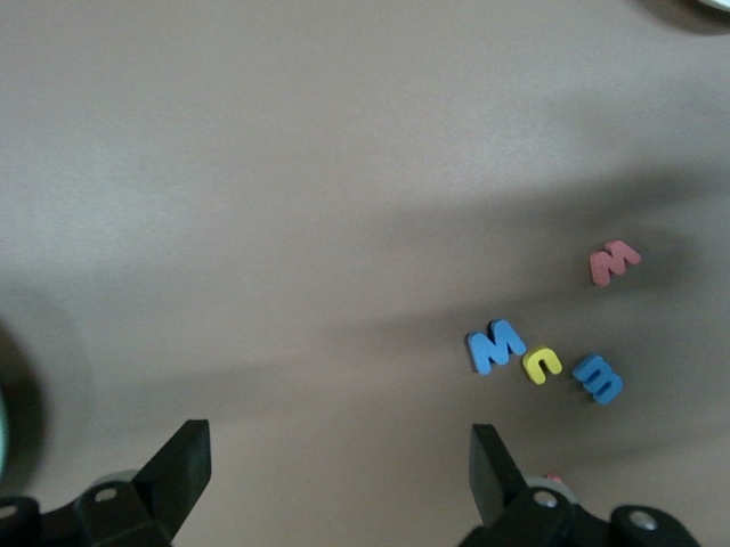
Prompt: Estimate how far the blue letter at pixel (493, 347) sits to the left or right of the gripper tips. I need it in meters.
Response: Maybe 0.101m to the right.

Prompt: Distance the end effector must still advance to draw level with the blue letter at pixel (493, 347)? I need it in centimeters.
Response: 15.8cm or so.

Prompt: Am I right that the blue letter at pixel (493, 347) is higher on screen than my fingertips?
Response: Yes.

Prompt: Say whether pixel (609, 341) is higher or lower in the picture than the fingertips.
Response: Pixel (609, 341) is higher in the picture.

